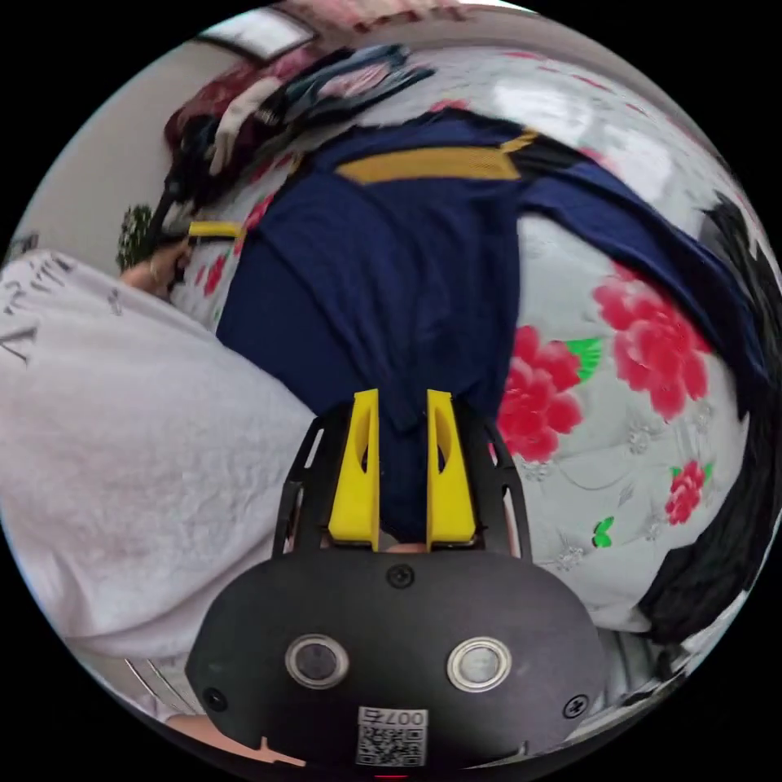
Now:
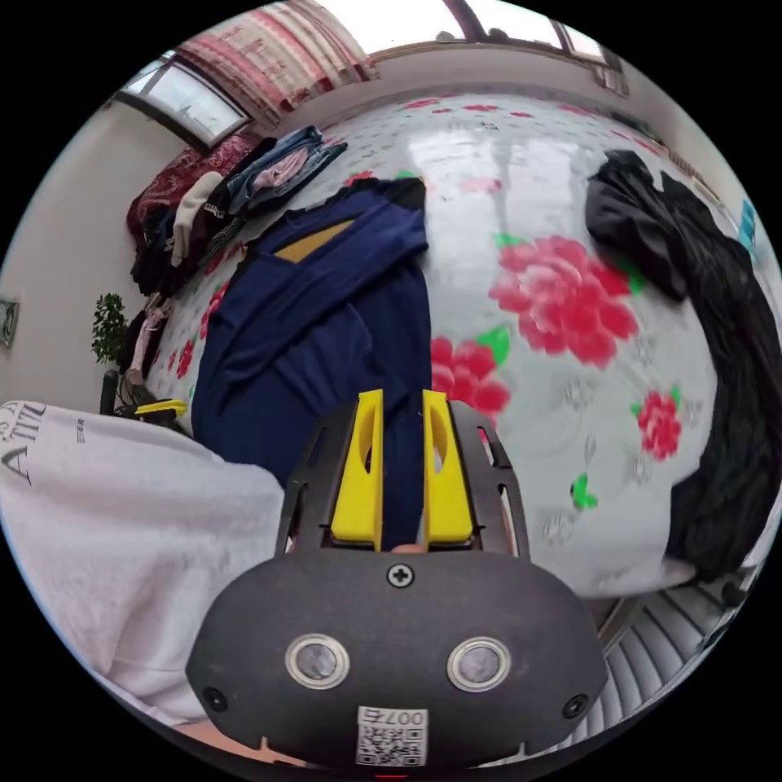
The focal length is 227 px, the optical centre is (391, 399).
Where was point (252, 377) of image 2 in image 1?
[292, 311]
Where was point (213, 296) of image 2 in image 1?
[254, 207]
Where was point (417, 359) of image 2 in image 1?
[498, 344]
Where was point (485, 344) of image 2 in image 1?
[574, 351]
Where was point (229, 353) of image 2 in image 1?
[266, 277]
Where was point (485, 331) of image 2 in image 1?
[579, 338]
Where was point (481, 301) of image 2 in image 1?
[582, 300]
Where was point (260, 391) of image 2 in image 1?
[299, 329]
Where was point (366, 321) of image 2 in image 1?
[444, 277]
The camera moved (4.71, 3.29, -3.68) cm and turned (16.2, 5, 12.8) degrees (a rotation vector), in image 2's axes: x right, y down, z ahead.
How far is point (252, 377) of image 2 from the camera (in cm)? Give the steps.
Match in image 1: (292, 311)
Lens distortion: too large to triangulate
Depth by eye ≈ 34.4 cm
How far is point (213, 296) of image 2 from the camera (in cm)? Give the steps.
Match in image 1: (254, 207)
Lens distortion: too large to triangulate
Depth by eye ≈ 52.9 cm
